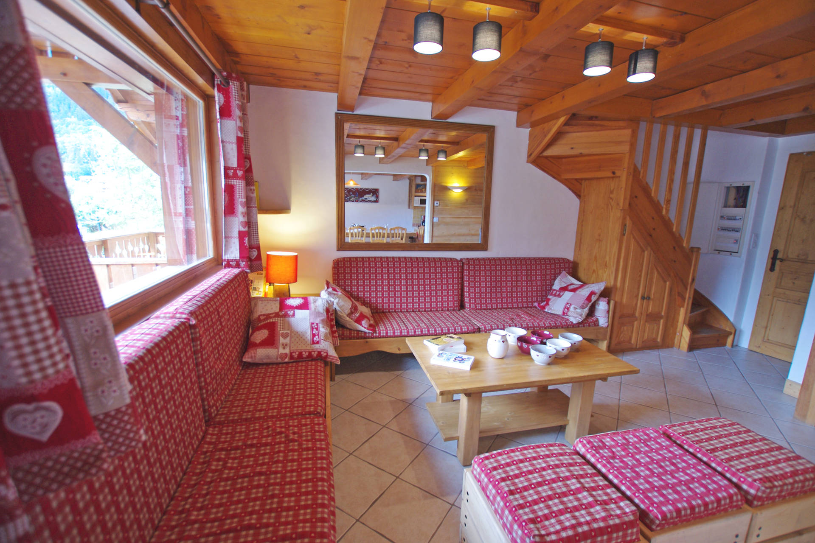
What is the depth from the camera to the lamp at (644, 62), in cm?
188.1
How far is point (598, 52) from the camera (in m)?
1.751
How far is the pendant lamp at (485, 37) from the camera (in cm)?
167.5
